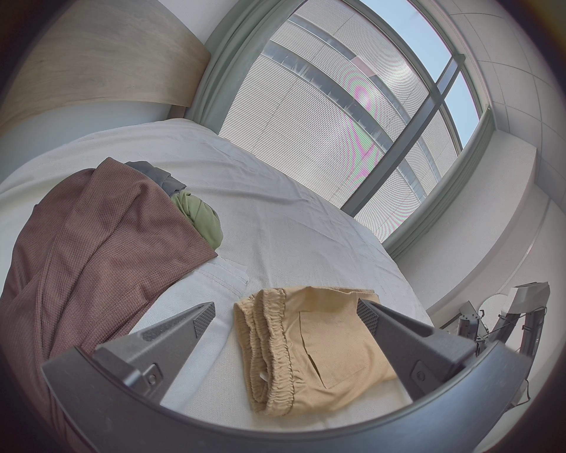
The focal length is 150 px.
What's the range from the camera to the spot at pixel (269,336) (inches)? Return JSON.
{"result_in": 5.9}
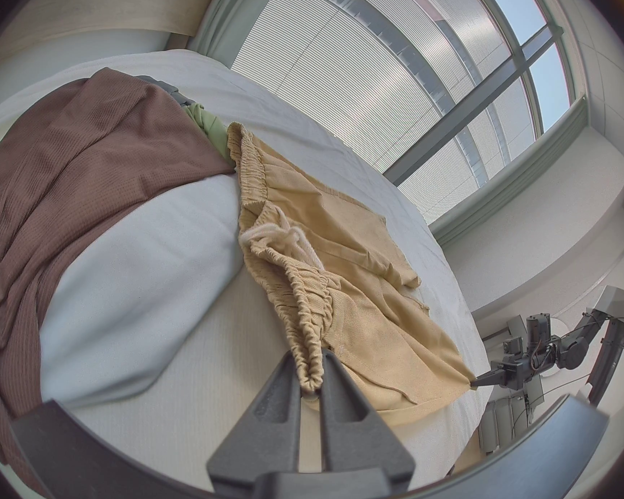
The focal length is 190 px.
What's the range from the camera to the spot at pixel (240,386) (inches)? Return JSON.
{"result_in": 4.7}
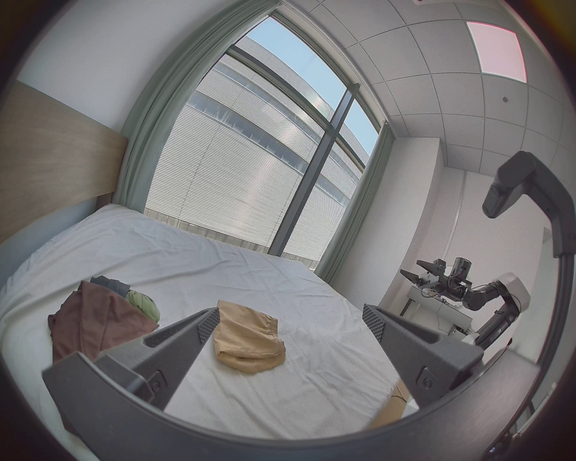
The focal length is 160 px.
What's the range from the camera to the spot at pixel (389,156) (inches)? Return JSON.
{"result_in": 86.2}
